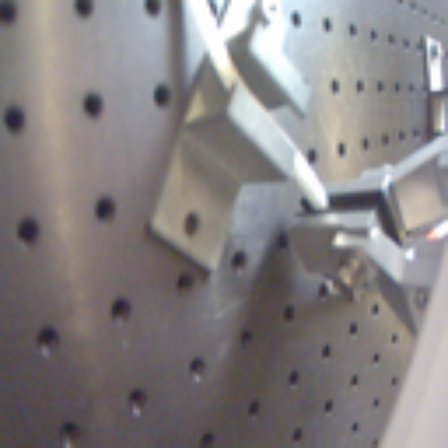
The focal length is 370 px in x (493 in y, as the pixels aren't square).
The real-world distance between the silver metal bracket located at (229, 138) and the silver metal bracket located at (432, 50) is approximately 225 mm.
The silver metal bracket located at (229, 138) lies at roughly 107 mm from the camera.
